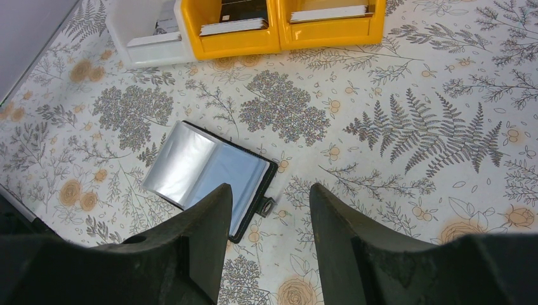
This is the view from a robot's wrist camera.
Operator: The yellow bin at 350,31 - right of the hand or not?
Robot: Yes
